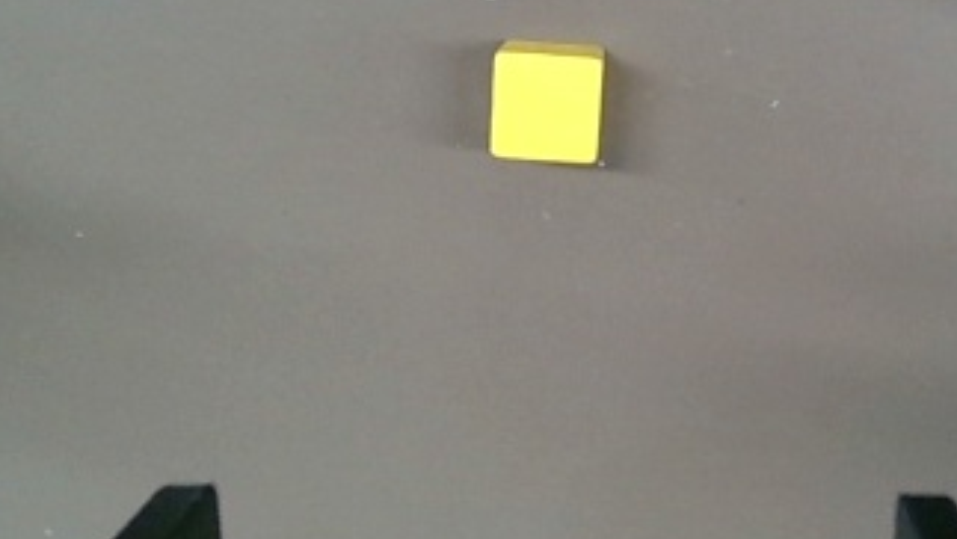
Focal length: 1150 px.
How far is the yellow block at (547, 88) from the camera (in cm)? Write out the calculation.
Physical span ≈ 5.4 cm
Endpoints: (543, 162), (551, 43)
Apparent span = √((551 − 543)² + (162 − 43)²) = 119 px
Distance from the camera = focal length × physical span ÷ apparent span = 1150 × 5.4 ÷ 119 = 52.2 cm
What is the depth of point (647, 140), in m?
0.582
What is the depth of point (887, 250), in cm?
59.0
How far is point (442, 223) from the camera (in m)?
0.590
